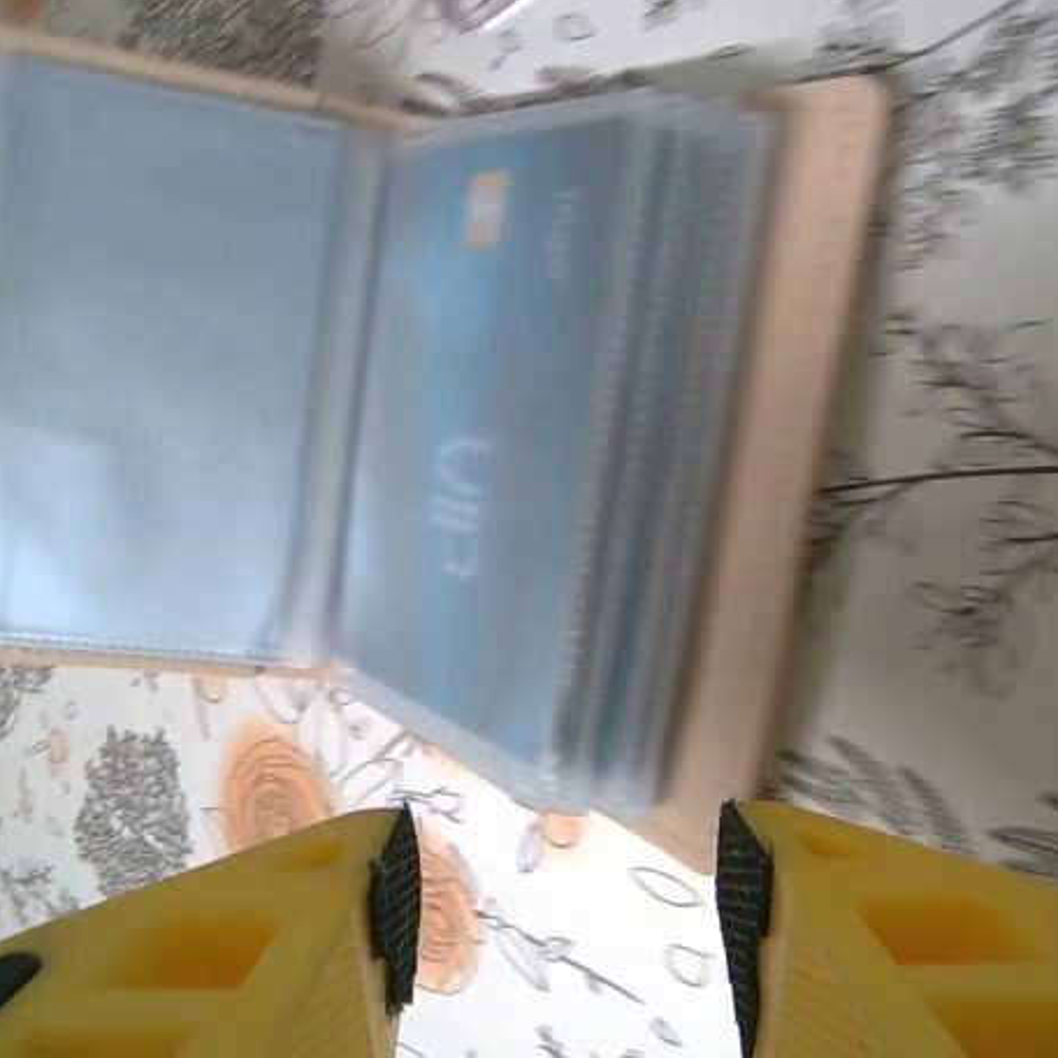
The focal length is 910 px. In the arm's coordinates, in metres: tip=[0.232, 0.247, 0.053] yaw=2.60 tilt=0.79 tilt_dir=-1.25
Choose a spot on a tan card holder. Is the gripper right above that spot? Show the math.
Tan card holder: pixel (834, 119)
Going straight down, the gripper lands at: (733, 771)
Gap right in the image ≈ 0.016 m
Gap up in the image ≈ 0.086 m
Image right, in the arm's axes = (cos(yaw), sin(yaw)) = (cos(2.60), sin(2.60)) = (-0.857, 0.516)
Image up, in the arm's axes = (-sin(yaw), cos(yaw)) = (-0.516, -0.857)
Move = gap right × image right + gap up × image up = 0.016 × (-0.857, 0.516) + 0.086 × (-0.516, -0.857) = (-0.058, -0.065) m
Goal = tip + move = (0.232, 0.247) + (-0.058, -0.065) = (0.174, 0.182) m
Length of the move = √((-0.058)² + (-0.065)²) = 0.087 m
Lined up (within 0.02 m)? 0.087 ≥ 0.02, so no
